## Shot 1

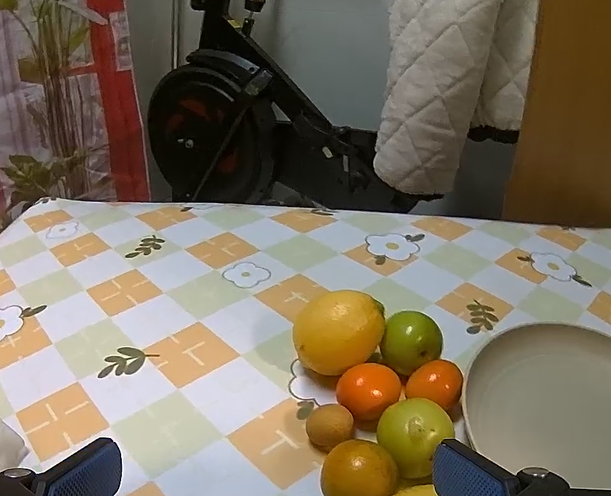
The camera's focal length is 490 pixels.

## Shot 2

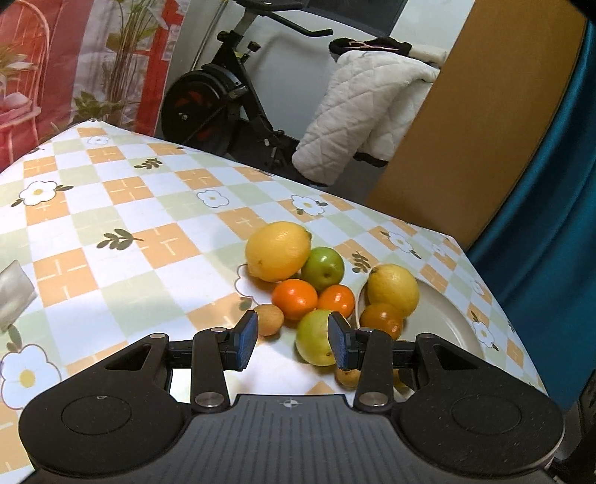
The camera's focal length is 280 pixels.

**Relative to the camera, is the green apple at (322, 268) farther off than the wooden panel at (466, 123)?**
nope

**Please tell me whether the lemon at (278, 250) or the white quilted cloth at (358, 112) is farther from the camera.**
white quilted cloth

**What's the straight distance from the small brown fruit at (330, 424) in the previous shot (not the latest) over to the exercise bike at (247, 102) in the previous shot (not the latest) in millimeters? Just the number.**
1077

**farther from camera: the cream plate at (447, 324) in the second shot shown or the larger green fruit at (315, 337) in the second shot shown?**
cream plate

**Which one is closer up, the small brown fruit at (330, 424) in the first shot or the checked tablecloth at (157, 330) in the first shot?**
small brown fruit

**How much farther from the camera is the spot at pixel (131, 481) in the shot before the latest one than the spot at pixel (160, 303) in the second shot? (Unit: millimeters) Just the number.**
46

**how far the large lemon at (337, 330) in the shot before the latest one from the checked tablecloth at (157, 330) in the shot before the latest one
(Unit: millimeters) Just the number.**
156

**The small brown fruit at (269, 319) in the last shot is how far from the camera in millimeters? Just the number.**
220

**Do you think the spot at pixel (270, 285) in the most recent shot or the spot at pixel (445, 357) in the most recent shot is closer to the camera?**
spot at pixel (445, 357) in the most recent shot

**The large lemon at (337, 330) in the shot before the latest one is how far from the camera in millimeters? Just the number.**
315

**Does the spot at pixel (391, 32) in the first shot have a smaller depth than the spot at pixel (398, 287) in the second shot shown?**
nope

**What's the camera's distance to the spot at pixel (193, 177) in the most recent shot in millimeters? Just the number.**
376

